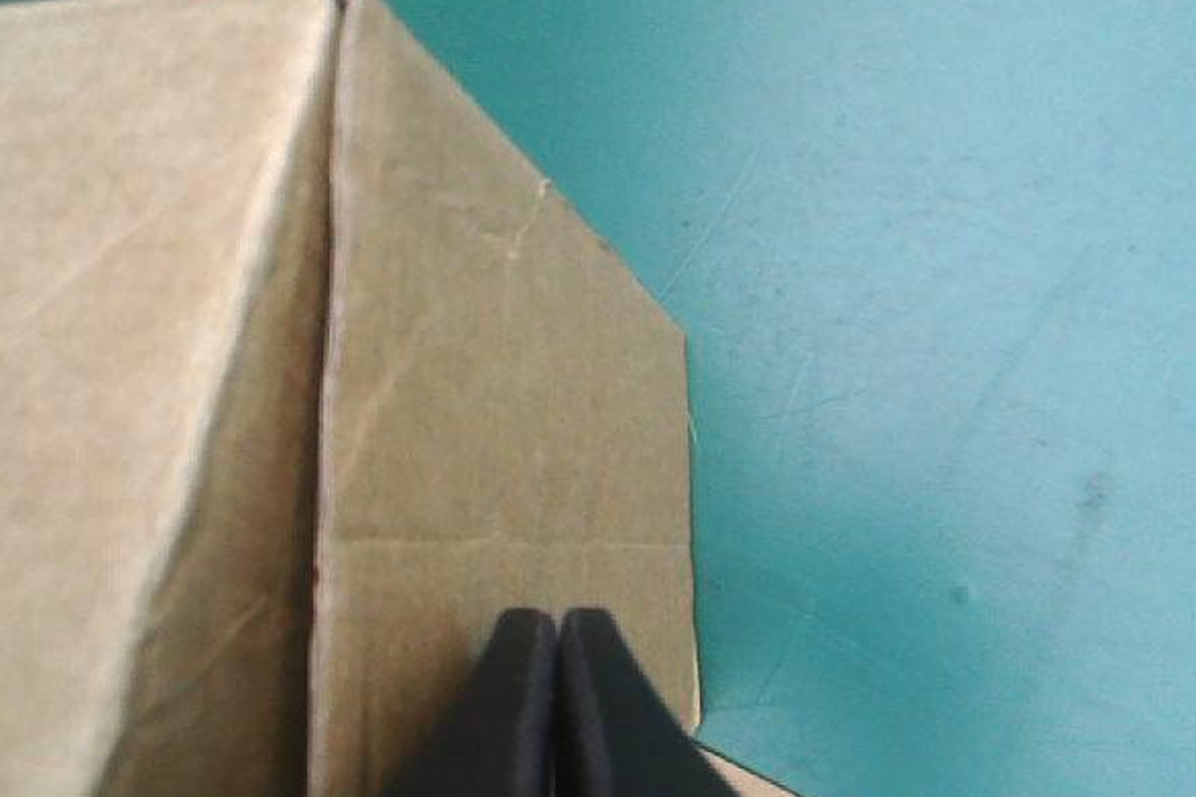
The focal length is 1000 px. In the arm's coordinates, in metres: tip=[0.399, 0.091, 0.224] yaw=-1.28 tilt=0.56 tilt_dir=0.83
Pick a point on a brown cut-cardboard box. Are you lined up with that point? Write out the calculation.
Brown cut-cardboard box: pixel (131, 169)
Where the gripper would land: (715, 601)
Offset right in the image ≈ -0.028 m
Offset up in the image ≈ 0.050 m
Image right, in the arm's axes = (cos(yaw), sin(yaw)) = (cos(-1.28), sin(-1.28)) = (0.287, -0.958)
Image up, in the arm's axes = (-sin(yaw), cos(yaw)) = (0.958, 0.287)
Move = offset right · image right + offset up · image up = -0.028 · (0.287, -0.958) + 0.050 · (0.958, 0.287) = (0.040, 0.041) m
New position = tip + move = (0.399, 0.091) + (0.040, 0.041) = (0.439, 0.132) m
Length of the move = √(0.040² + 0.041²) = 0.057 m
Lined up (within 0.02 m)? 0.057 ≥ 0.02, so no
